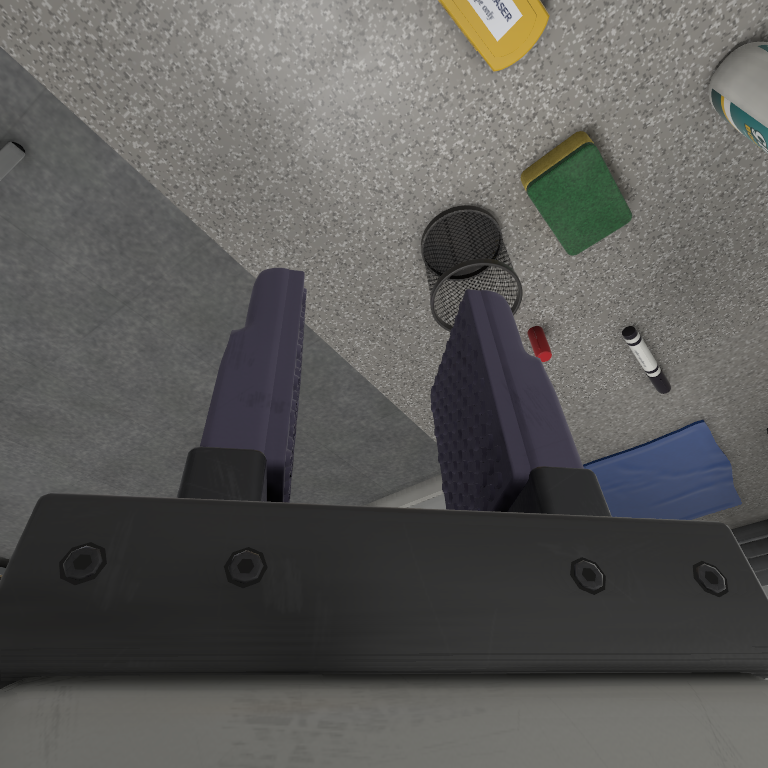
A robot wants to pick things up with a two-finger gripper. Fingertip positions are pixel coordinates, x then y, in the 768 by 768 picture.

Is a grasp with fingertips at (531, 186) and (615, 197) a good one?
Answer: No

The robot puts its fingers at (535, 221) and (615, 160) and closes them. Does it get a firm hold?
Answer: Yes

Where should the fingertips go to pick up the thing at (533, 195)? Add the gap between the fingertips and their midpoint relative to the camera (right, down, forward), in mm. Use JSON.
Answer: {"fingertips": [[531, 220], [618, 161]], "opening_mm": 87, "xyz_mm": [178, -180, 482]}

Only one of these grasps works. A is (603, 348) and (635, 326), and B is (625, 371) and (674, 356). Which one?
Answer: B

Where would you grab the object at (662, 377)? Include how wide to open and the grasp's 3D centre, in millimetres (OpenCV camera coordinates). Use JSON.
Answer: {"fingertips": [[630, 365], [661, 350]], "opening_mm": 39, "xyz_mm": [335, -33, 656]}

